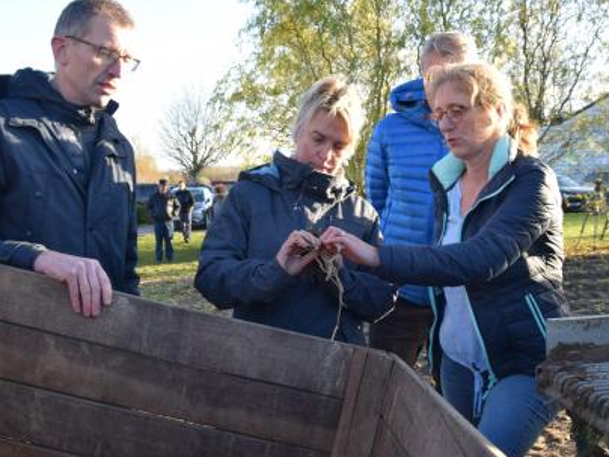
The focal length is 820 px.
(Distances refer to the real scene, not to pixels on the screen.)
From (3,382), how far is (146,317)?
444 millimetres

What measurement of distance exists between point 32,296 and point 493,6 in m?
13.6

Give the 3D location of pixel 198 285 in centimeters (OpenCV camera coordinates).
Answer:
(-37, 20, 288)

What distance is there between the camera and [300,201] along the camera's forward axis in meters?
2.90

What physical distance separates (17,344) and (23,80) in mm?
910

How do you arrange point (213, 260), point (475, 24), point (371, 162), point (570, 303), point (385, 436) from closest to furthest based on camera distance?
point (385, 436)
point (213, 260)
point (371, 162)
point (570, 303)
point (475, 24)

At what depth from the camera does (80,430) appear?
92.8 inches

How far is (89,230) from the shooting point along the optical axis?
2.69m

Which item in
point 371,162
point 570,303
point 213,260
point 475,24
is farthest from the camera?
point 475,24

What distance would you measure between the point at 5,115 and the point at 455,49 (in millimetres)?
1795

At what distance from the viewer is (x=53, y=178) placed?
2.60 m

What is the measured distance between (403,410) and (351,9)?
13670 millimetres

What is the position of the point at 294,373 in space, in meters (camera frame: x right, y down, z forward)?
(-0.03, 0.42, 2.37)

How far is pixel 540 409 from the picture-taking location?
2.51 meters

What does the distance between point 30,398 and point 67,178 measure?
27.9 inches

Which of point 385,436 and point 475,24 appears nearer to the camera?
point 385,436

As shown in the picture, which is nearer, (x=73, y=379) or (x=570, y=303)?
(x=73, y=379)

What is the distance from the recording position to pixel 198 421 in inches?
93.7

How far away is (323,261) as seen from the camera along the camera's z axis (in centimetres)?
263

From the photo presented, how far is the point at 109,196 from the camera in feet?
9.06

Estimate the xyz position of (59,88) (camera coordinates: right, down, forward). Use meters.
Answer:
(-0.82, -0.47, 2.75)

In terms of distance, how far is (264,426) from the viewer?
2.38 meters

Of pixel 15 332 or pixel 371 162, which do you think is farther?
pixel 371 162
